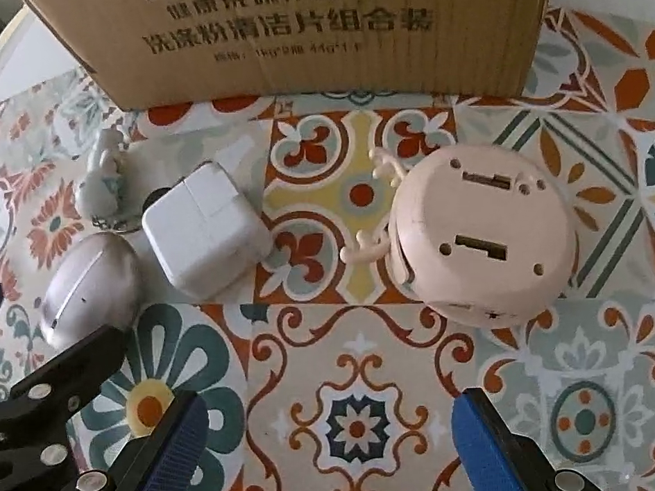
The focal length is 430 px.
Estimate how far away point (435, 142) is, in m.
0.187
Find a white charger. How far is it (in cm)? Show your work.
Location: (205, 232)
Opposite edges: (160, 265), (247, 201)
Size in pixels = sqrt((247 - 160)^2 + (265 - 201)^2) = 108 px
True size ≈ 4.3 cm
Depth = focal length * true size / size in pixels = 430 * 4.3 / 108 = 17.1 cm
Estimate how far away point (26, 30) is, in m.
0.332
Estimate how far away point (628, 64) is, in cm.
18.5
